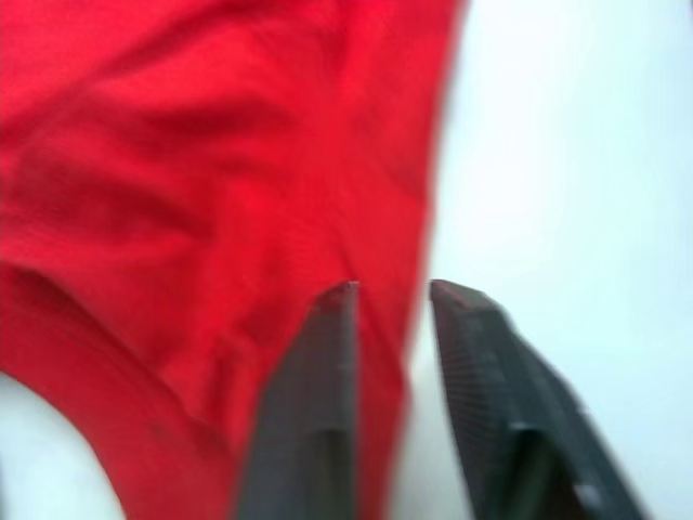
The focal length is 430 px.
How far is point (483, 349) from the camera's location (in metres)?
0.069

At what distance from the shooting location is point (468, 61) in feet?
0.489

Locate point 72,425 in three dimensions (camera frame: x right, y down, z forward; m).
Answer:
(-0.075, 0.045, 0.114)

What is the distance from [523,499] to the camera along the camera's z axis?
0.203 feet

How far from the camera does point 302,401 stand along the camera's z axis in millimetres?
62

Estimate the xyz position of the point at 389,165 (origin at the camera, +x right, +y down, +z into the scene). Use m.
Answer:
(0.013, -0.030, 0.135)

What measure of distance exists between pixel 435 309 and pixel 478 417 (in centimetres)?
3.1

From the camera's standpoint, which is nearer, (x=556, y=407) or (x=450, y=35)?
(x=556, y=407)

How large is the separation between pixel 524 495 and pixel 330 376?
0.033m

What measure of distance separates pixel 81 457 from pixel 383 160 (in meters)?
0.119

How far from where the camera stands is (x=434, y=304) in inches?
3.71

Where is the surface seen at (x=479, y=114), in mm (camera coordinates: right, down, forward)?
(44, -48, 141)

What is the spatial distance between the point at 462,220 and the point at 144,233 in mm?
92

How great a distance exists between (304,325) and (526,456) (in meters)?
0.041

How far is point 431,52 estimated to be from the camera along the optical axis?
0.493ft

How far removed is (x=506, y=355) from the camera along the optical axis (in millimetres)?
68

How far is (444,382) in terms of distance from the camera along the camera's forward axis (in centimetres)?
8.4

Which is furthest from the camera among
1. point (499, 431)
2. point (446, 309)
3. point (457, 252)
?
point (457, 252)

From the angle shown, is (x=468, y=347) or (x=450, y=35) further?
(x=450, y=35)

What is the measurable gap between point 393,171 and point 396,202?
0.011 m

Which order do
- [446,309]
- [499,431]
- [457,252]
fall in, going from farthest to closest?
[457,252] → [446,309] → [499,431]

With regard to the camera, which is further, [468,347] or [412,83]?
[412,83]

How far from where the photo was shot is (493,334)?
7.1 centimetres
